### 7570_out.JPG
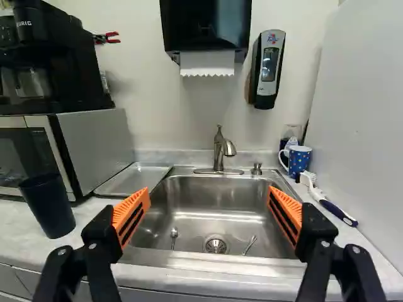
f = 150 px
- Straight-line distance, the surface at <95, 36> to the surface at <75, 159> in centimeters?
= 51.4
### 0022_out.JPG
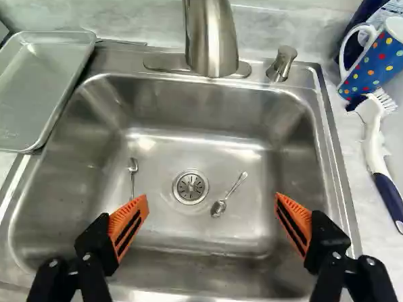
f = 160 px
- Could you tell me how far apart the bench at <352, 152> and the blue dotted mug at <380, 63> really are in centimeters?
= 16.7
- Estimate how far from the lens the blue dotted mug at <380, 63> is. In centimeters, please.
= 27.4
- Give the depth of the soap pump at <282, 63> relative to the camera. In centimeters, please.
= 35.5
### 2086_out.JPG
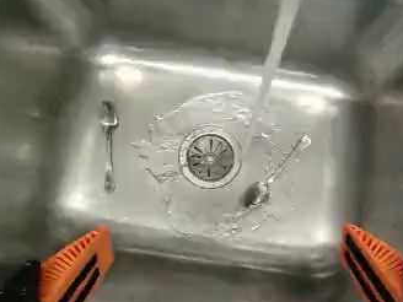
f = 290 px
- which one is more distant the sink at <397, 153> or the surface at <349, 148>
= surface at <349, 148>
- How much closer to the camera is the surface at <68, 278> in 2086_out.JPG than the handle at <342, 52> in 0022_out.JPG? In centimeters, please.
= 18.9
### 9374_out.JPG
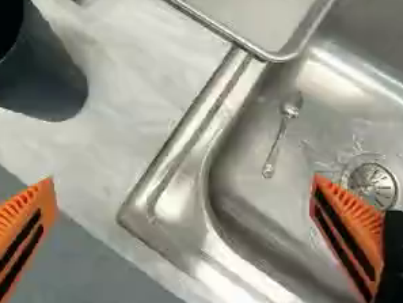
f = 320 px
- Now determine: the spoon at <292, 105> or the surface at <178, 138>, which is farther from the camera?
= spoon at <292, 105>
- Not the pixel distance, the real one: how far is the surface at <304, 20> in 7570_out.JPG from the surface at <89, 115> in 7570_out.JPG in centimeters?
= 95.0
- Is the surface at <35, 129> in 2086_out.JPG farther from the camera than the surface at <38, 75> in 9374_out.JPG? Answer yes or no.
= Yes.
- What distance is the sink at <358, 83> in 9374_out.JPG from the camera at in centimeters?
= 58.0
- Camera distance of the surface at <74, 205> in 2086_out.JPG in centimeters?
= 51.4
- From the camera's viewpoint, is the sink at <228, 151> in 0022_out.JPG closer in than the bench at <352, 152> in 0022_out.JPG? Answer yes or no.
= No.
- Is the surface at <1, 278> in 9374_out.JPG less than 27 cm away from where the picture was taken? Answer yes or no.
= Yes.
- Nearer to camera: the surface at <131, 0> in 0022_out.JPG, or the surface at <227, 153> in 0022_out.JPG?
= surface at <131, 0> in 0022_out.JPG
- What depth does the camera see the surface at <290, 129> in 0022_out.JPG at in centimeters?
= 41.4
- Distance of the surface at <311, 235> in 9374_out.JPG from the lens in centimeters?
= 57.2
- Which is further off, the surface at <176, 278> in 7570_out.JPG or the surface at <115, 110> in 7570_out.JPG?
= surface at <115, 110> in 7570_out.JPG
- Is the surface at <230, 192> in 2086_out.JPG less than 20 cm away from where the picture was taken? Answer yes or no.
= No.
